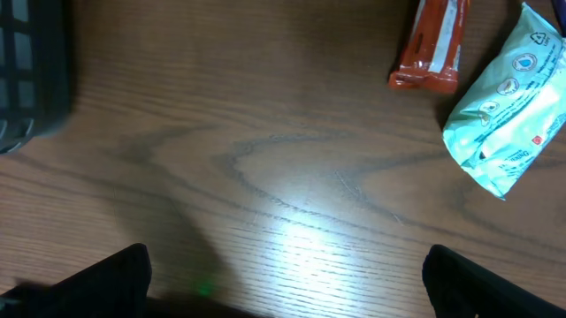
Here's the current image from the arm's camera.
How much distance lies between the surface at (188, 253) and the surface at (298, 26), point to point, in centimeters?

That's roughly 24.3 cm.

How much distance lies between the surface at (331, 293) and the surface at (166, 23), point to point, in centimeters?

That's roughly 29.9 cm.

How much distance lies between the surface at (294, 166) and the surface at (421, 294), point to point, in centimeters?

That's roughly 16.9 cm.

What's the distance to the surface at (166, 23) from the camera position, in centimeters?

Around 26.1 cm.

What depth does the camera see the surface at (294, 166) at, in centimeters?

About 26.5 cm from the camera.

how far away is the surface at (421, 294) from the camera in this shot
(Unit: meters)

Maybe 0.267 m.

